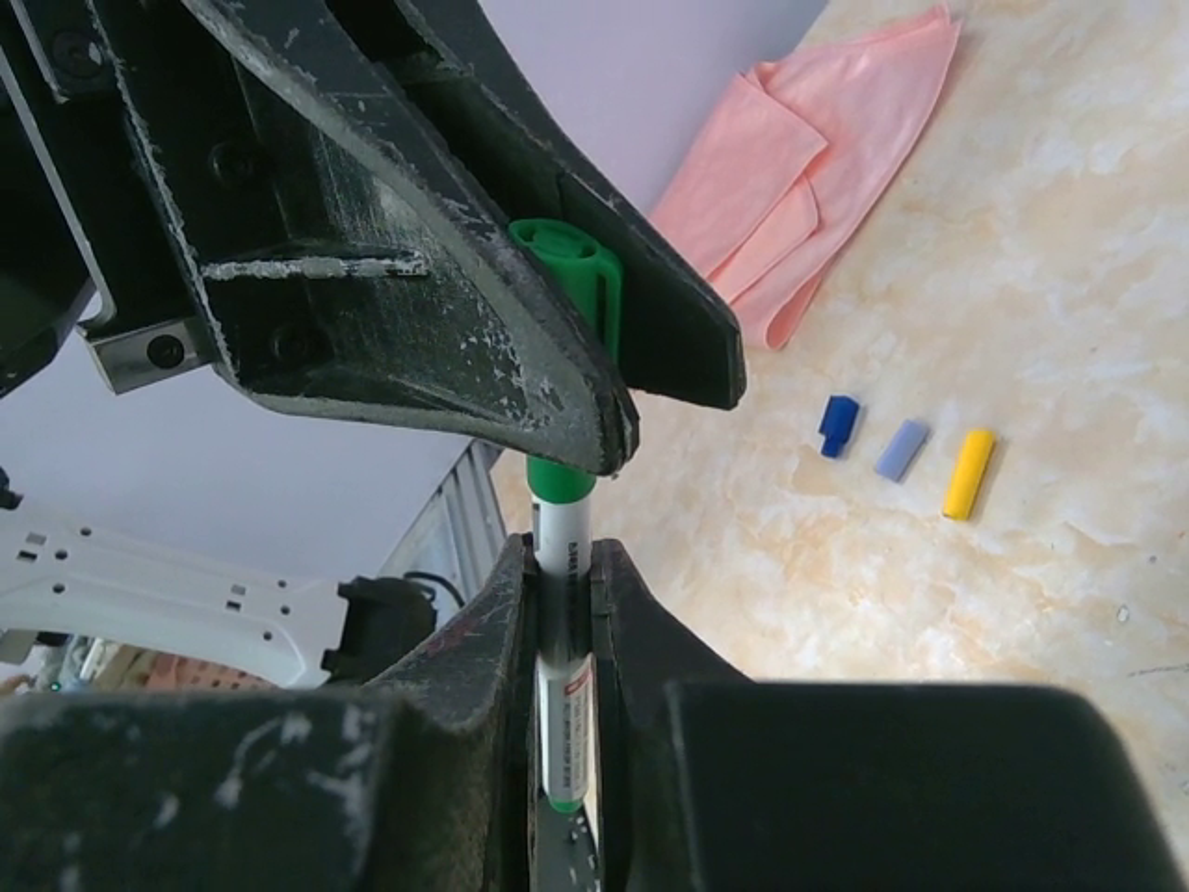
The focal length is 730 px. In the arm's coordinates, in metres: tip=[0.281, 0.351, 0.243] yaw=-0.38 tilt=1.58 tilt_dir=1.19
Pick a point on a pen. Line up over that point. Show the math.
Pen: pixel (561, 595)
Spot straight below the gripper: (576, 550)
Error right in the image ≈ 0.014 m (measured parallel to the ground, though from here the point appears left of the landing spot)
Error up in the image ≈ -0.020 m
Image right, in the arm's axes = (cos(yaw), sin(yaw)) = (cos(-0.38), sin(-0.38)) = (0.929, -0.371)
Image up, in the arm's axes = (-sin(yaw), cos(yaw)) = (0.371, 0.929)
Move = error right × image right + error up × image up = 0.014 × (0.929, -0.371) + (-0.020) × (0.371, 0.929) = (0.006, -0.024) m
New position = tip + move = (0.281, 0.351) + (0.006, -0.024) = (0.287, 0.327) m
Distance to move = √(0.006² + (-0.024)²) = 0.025 m
Lined up already (within 0.02 m)? 0.025 ≥ 0.02, so no
